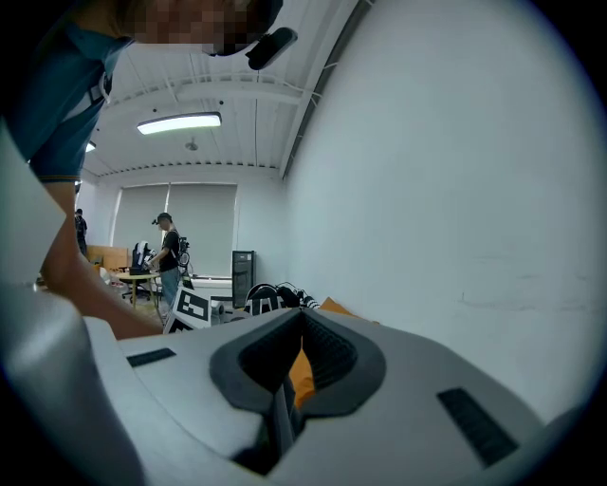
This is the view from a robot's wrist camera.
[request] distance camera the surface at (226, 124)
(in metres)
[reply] 1.5
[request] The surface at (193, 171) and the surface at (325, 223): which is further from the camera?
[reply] surface at (193, 171)
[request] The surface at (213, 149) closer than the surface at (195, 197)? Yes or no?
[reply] Yes
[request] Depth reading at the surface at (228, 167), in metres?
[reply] 2.5
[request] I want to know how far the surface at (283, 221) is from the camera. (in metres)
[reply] 2.8
